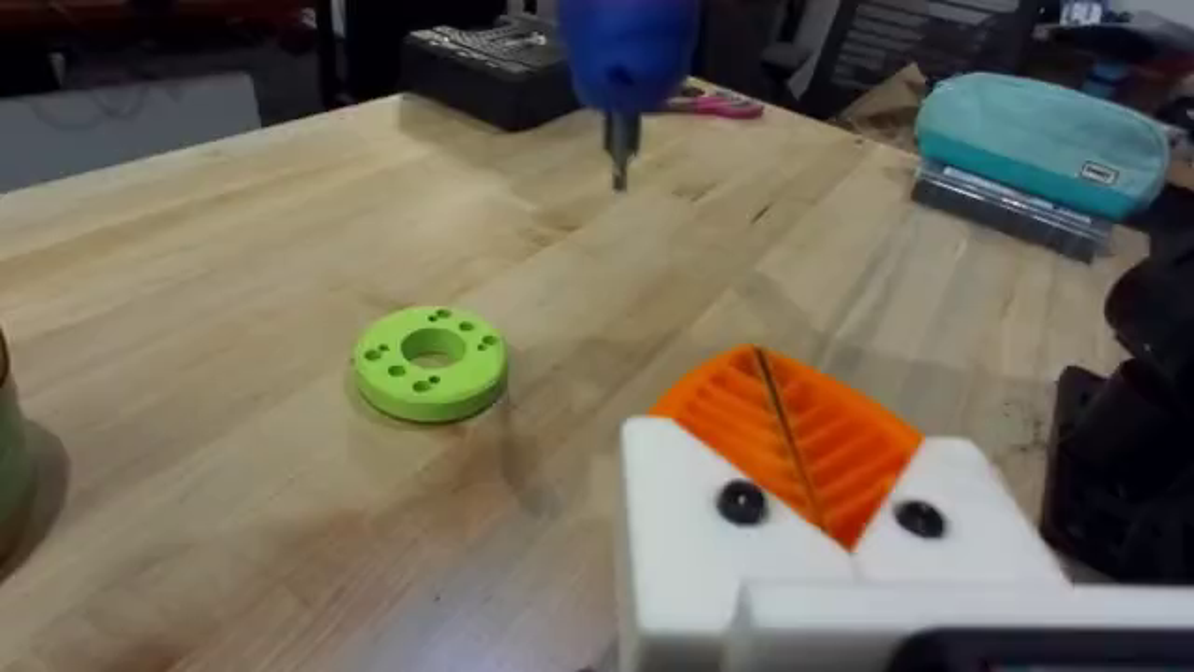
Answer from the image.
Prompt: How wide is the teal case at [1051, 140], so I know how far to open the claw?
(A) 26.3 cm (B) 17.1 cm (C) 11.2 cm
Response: C

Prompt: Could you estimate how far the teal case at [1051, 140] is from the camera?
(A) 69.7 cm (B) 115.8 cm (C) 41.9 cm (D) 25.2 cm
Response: A

